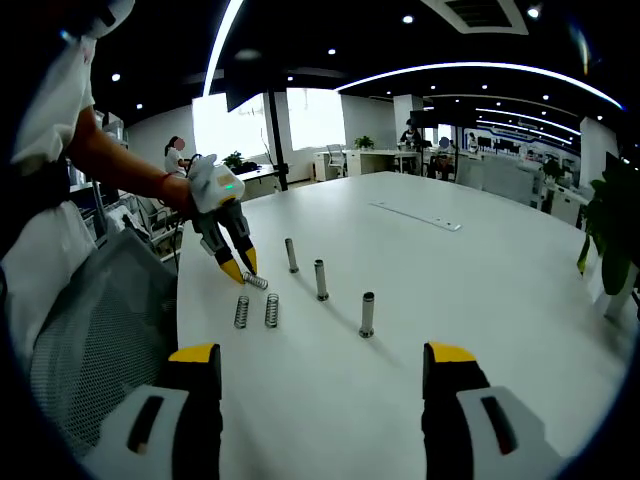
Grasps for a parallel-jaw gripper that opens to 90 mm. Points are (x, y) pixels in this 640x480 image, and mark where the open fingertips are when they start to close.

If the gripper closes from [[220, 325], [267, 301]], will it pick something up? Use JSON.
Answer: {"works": false, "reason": "slips"}

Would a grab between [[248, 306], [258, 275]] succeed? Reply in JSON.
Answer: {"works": false, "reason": "blocked"}

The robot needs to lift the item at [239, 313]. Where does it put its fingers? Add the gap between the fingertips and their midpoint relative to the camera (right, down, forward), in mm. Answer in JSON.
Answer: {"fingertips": [[240, 337], [247, 293]], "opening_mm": 88, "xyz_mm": [-108, 89, 265]}

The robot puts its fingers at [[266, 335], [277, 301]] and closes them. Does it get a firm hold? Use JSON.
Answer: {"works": false, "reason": "finger_hits_object"}

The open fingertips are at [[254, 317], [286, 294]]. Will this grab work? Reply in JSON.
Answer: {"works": true}

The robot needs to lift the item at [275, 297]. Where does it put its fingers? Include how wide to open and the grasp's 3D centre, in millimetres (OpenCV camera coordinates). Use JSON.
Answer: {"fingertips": [[259, 312], [286, 309]], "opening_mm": 38, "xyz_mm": [-68, 84, 267]}

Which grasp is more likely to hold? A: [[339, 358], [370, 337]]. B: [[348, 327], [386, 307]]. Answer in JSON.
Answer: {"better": "B", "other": "misses"}

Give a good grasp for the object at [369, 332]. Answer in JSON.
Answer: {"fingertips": [[356, 324], [376, 308]]}

